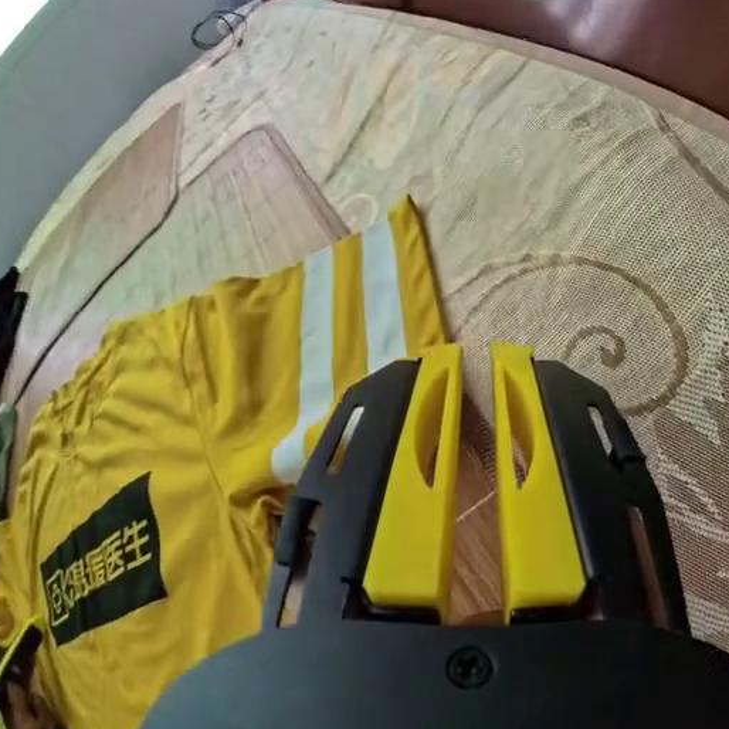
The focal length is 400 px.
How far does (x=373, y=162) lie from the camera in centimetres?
38.9

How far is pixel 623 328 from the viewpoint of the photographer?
188 millimetres

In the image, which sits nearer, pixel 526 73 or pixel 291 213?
pixel 526 73

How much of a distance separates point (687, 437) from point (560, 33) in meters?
0.32

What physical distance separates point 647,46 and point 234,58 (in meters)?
1.20

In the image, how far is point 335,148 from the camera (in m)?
0.45

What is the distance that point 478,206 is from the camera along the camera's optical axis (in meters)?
0.27

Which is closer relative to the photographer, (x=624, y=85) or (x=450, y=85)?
(x=624, y=85)

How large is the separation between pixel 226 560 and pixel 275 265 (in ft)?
0.96

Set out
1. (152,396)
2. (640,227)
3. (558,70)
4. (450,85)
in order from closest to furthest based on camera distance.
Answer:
(640,227), (558,70), (450,85), (152,396)

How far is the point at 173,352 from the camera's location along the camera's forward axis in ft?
1.50

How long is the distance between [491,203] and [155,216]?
2.209 feet

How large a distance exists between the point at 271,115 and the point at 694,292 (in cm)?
69.8

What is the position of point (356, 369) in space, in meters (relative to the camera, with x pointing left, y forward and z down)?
(0.007, 0.322, 0.004)

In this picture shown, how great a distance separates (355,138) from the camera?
419 millimetres

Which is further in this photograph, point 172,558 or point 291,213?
point 291,213

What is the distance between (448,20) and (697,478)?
47.4cm

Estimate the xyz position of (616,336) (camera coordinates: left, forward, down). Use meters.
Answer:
(-0.140, 0.193, -0.016)

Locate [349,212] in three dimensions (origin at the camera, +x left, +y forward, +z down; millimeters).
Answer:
(21, 403, -157)

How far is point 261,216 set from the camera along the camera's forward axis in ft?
1.62

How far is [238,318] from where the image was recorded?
0.42 m

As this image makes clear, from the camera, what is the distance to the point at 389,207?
1.185 feet

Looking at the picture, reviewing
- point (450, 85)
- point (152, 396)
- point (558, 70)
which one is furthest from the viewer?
point (152, 396)
